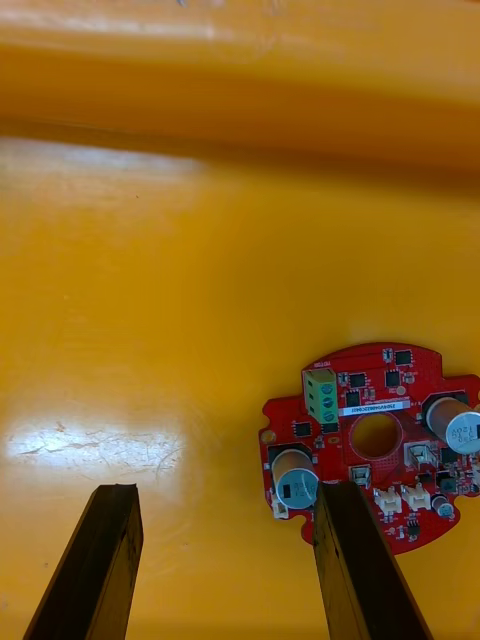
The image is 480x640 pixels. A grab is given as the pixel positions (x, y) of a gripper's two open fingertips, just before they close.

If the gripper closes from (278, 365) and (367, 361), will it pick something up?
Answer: No

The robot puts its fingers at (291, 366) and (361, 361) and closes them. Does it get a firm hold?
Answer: No

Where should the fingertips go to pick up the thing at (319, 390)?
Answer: [[281, 394], [363, 393]]

